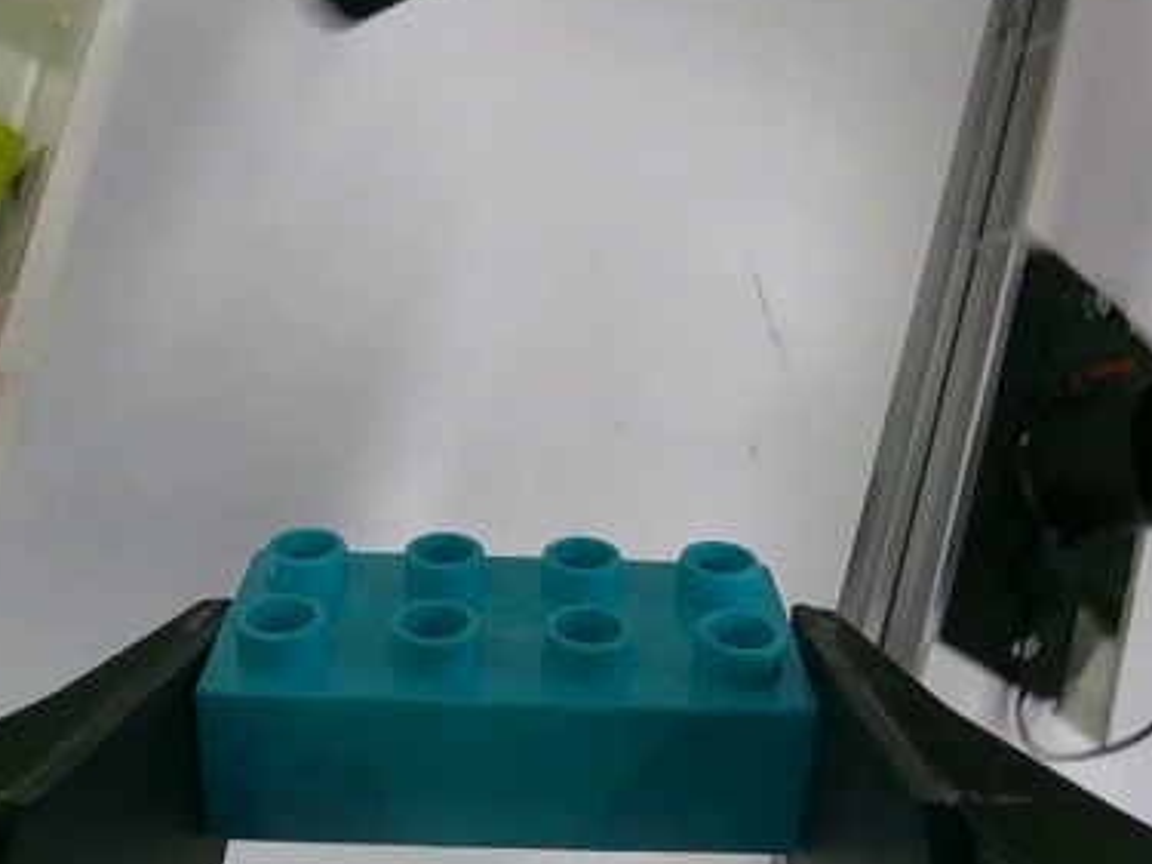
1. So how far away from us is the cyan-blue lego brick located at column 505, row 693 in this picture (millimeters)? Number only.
123
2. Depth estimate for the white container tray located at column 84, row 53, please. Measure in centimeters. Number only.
25.7
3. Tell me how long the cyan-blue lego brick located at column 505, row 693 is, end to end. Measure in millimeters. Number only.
62
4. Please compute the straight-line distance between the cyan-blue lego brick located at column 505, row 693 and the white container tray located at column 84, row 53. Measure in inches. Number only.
7.9
